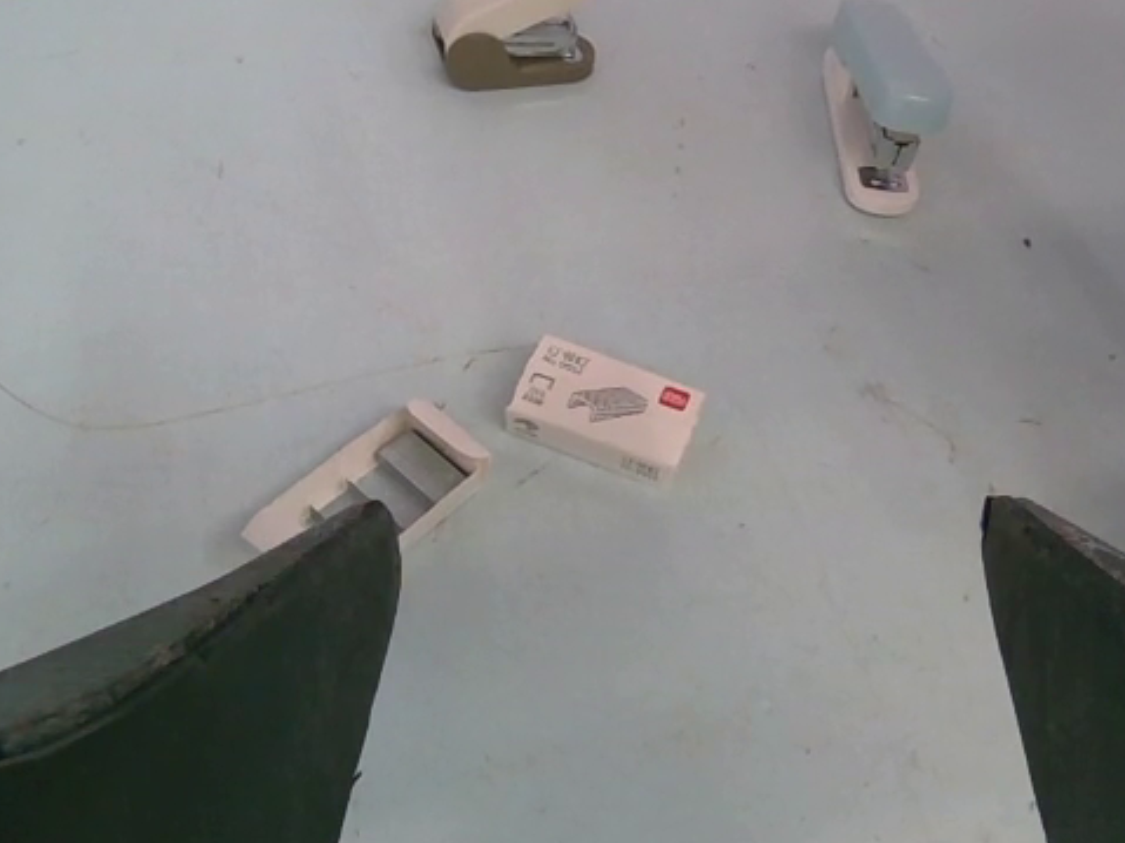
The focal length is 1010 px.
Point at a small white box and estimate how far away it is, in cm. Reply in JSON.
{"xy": [595, 407], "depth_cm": 30.4}
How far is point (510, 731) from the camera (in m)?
0.259
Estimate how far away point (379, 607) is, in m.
0.141
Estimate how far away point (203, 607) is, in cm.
10.1
